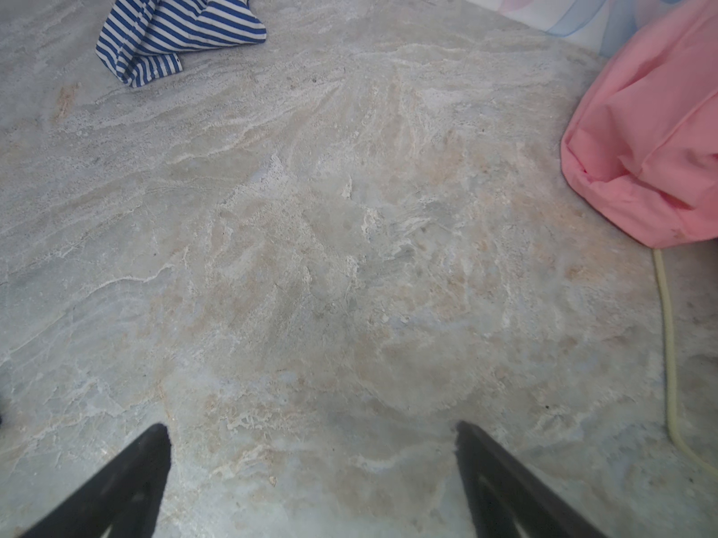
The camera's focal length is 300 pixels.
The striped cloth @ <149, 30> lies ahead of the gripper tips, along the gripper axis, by 34 cm.
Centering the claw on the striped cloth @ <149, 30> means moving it 17 cm to the left and 15 cm up.
